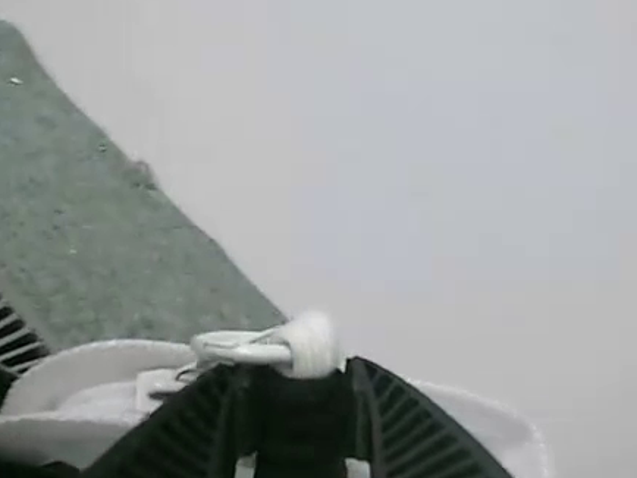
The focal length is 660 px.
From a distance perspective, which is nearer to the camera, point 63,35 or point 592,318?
point 592,318

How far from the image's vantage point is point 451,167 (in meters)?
0.483

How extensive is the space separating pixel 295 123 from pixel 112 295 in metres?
0.202

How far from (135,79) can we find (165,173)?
96 mm

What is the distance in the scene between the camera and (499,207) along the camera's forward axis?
46.9 centimetres

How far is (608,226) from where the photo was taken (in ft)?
1.416

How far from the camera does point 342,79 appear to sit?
1.703 ft

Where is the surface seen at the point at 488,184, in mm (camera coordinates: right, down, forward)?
(122, -40, 471)

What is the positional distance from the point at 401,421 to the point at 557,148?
38.0 cm

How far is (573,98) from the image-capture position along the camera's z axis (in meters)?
0.435

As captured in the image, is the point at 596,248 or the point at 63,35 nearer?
the point at 596,248

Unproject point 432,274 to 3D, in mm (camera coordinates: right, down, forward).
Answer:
(86, 27, 497)

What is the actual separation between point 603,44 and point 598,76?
0.021 meters

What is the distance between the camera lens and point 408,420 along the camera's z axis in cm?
10.5

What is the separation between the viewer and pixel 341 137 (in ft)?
1.712

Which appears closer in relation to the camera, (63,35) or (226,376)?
(226,376)

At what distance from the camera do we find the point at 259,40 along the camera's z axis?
55.2 cm
